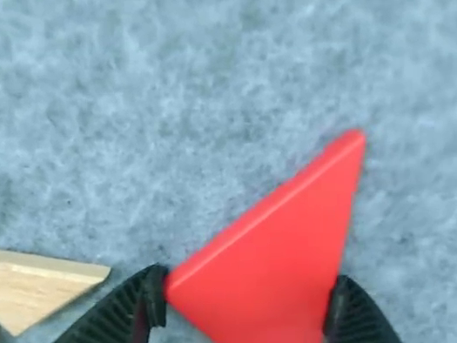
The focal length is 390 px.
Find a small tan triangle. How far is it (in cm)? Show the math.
Location: (20, 287)
Edge pixels: (9, 330), (20, 253)
Size in the image = √((20 − 9)² + (330 − 253)²) = 78 px
Physical size ≈ 2.3 cm
Distance = focal length × physical size / size in the image = 390 × 2.3 / 78 = 11.5 cm
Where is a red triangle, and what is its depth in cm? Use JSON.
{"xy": [254, 288], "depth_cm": 10.7}
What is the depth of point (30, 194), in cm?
10.8
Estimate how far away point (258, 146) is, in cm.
10.1
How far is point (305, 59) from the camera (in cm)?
9.3
